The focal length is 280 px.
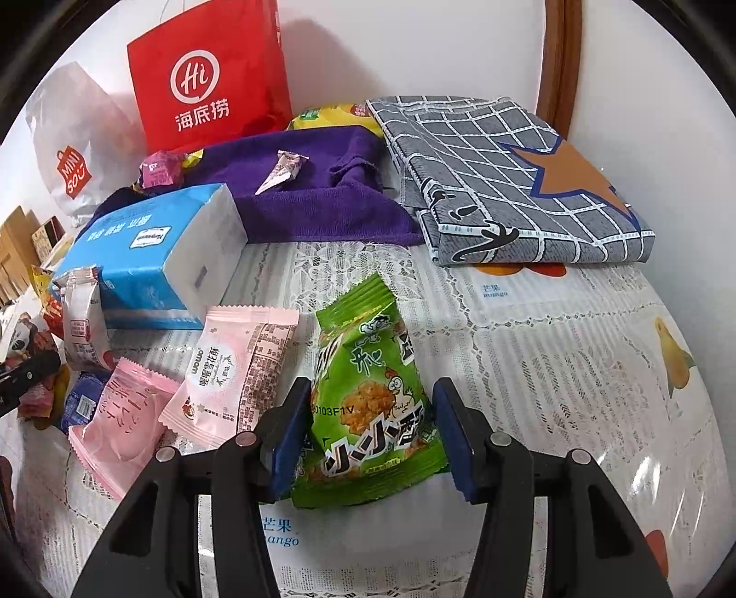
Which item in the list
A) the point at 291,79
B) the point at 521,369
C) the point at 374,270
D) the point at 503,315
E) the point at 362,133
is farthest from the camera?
the point at 291,79

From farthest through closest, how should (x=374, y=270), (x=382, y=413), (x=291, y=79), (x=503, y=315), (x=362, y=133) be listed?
(x=291, y=79) → (x=362, y=133) → (x=374, y=270) → (x=503, y=315) → (x=382, y=413)

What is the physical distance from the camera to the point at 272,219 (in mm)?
185

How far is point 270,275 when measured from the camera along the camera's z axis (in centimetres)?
17.5

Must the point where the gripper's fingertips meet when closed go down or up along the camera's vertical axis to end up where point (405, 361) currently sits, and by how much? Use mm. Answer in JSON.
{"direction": "up", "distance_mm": 19}

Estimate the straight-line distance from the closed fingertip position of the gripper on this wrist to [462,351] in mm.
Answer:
48

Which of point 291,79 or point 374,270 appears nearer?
point 374,270

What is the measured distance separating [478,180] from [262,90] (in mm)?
296

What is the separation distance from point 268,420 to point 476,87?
0.56 meters

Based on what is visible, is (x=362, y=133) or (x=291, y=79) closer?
(x=362, y=133)

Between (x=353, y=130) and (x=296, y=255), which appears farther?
(x=353, y=130)

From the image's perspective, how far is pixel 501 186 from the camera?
0.21m

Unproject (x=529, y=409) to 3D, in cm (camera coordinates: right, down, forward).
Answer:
(7.5, 4.6, 11.5)

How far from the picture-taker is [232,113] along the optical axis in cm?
27.8

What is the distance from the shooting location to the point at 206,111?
0.875 feet

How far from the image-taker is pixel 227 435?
0.10 m

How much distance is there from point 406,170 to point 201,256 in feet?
0.52

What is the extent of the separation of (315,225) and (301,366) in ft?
0.34

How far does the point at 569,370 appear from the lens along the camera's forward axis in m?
0.13

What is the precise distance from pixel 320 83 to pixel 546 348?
1.611 feet

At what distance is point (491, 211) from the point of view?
0.16 meters

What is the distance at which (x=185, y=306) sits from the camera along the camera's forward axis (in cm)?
12.4

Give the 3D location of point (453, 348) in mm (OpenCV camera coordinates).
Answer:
(41, 18, 139)

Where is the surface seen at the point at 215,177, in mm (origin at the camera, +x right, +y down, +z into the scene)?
(-204, -175, 294)

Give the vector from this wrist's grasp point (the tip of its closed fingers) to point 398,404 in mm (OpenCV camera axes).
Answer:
(8, -4, -32)

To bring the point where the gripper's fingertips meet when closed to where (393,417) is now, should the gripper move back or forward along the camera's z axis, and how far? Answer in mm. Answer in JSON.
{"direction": "back", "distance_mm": 33}

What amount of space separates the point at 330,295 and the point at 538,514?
157mm
